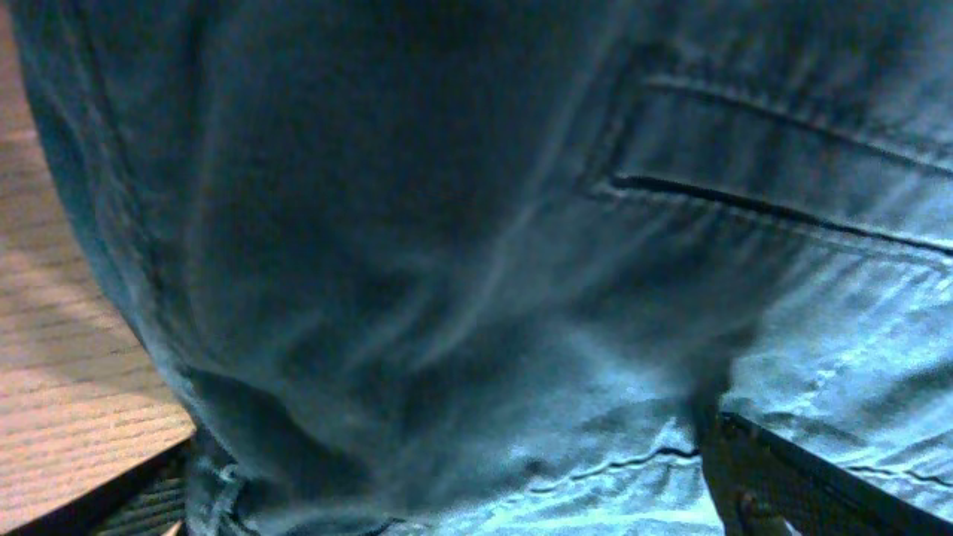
[request] In the wrist-mounted camera's picture, how far above or below the tool's aim does the blue cloth at 492,268 appear? Roughly is fine. Don't use digits.
[reply] up: four centimetres
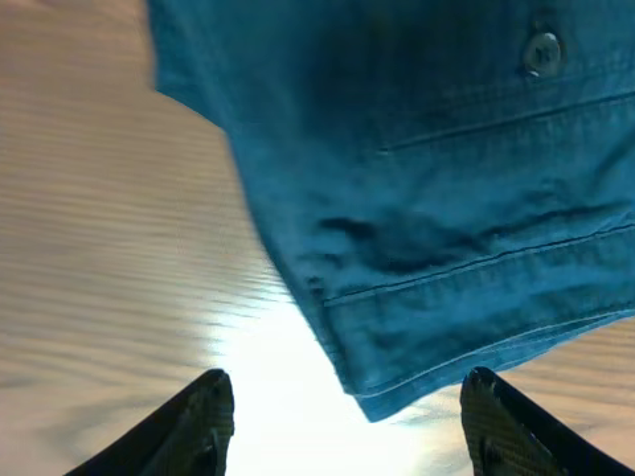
[request] In the wrist-mounted camera's picture, how far above or below the tool's aim does the small round button at 543,54 appear? Roughly is fine. Don't use digits.
[reply] up: six centimetres
